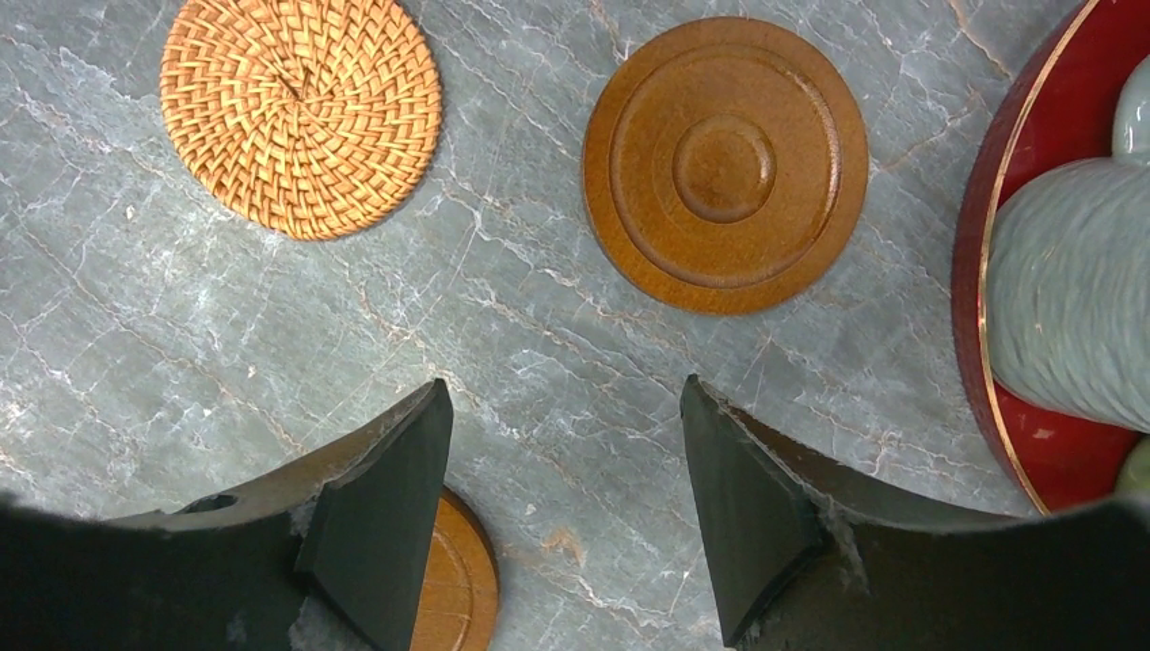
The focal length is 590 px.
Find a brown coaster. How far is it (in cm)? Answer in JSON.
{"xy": [728, 159], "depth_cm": 22.3}
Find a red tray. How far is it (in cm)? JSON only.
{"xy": [1059, 453], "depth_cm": 25.0}
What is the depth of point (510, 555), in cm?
24.4
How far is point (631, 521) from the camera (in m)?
0.246
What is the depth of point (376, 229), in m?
0.224
